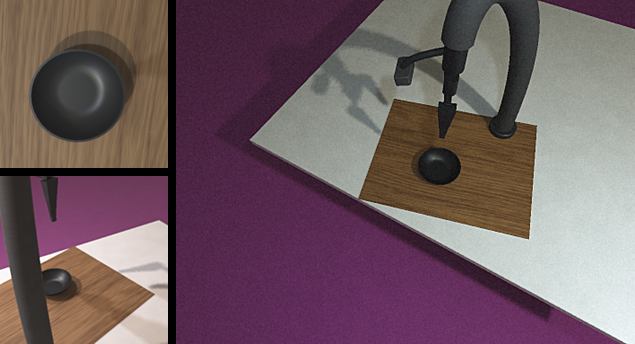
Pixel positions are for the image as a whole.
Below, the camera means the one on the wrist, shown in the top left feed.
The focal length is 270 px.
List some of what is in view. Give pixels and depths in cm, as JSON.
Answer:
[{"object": "bowl", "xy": [77, 95], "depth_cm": 39.5}]

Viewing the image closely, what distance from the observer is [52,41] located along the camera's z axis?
14.99 inches

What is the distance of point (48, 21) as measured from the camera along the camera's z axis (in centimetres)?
37.5

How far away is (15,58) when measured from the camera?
38.4 cm

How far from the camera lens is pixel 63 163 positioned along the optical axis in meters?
0.423

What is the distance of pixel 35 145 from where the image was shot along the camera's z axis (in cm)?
41.5

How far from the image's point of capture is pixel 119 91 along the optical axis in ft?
1.228
